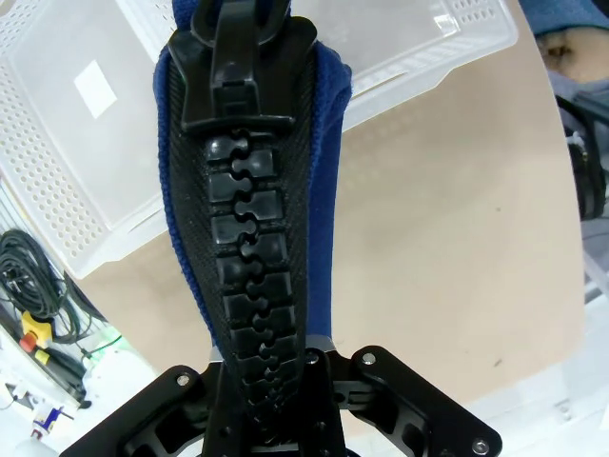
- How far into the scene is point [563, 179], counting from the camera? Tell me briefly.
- Maybe 24.2 cm.
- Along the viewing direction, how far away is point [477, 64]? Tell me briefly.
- 23.2 cm.
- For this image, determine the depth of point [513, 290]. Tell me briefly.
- About 30.7 cm from the camera.
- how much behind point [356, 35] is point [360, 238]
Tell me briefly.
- Around 8.0 cm deeper.
